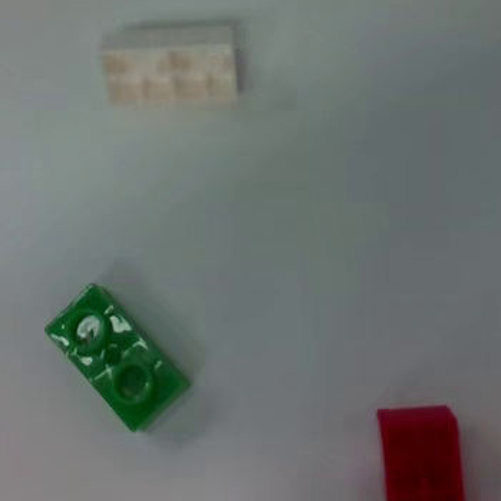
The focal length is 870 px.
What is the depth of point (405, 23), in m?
0.22
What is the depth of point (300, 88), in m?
0.22
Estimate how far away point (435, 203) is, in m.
0.21
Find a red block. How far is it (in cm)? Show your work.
Location: (418, 462)
Edge pixels: (383, 470), (461, 462)
Apparent span = √((461 − 383)² + (470 − 462)²) = 78 px
Actual span ≈ 1.6 cm
Depth = focal length × actual span ÷ apparent span = 870 × 1.6 ÷ 78 = 17.8 cm
